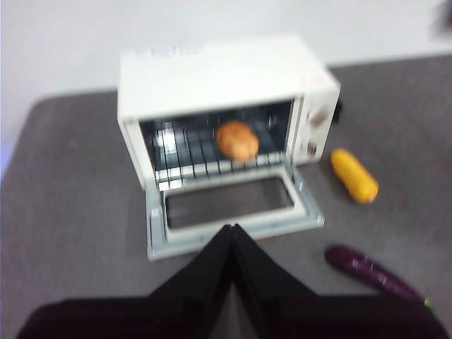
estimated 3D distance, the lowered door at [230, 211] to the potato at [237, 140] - 14.9 cm.
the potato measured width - 8.5 cm.
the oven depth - 55.1 cm.
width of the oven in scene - 35.7 cm.
